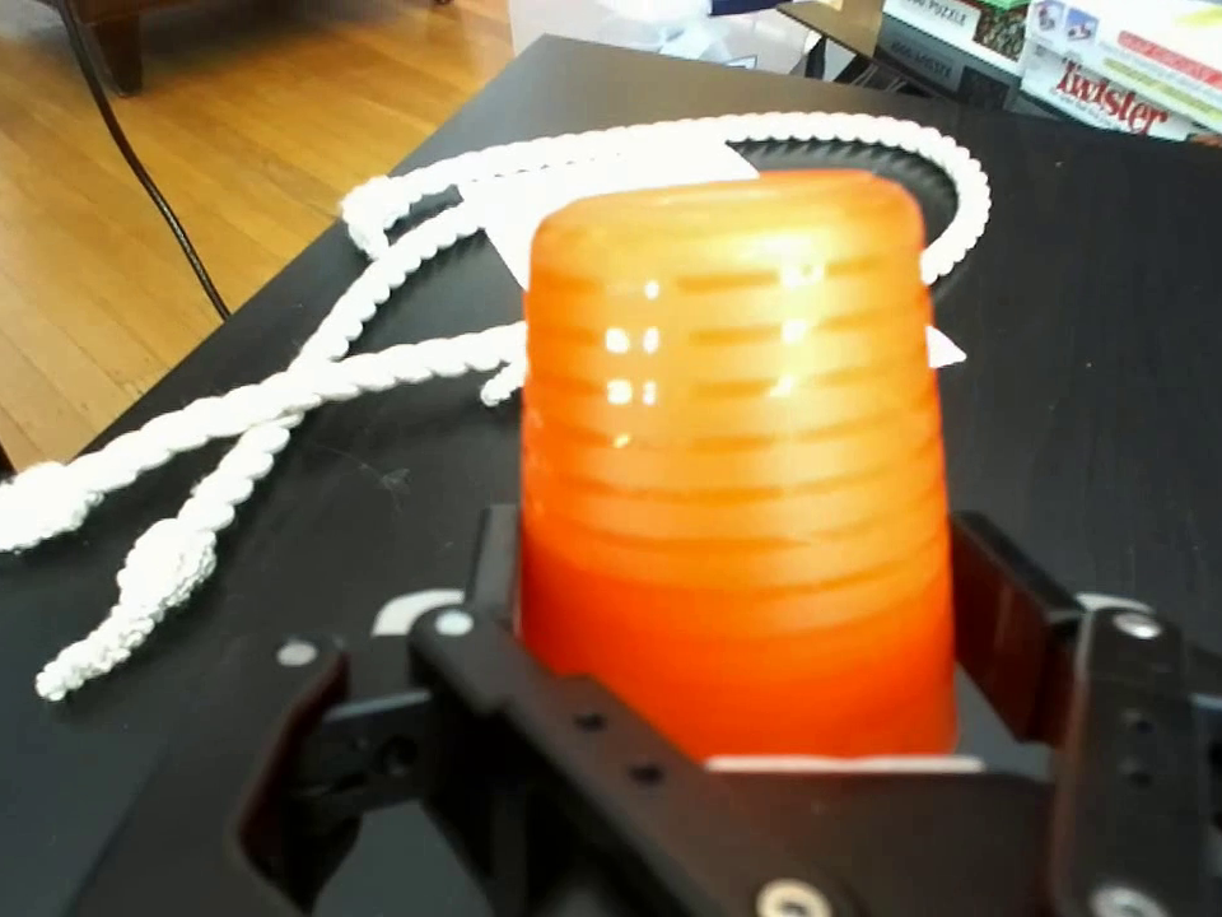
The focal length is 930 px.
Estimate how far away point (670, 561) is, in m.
0.130
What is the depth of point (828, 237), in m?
0.123
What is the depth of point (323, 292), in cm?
35.2
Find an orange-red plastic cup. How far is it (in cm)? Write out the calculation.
Location: (735, 533)
Edges: (522, 477), (942, 459)
Span in the image = √((942 - 522)² + (477 - 459)²) = 420 px
Real span ≈ 6.3 cm
Distance = focal length · real span / span in the image = 930 · 6.3 / 420 = 13.9 cm
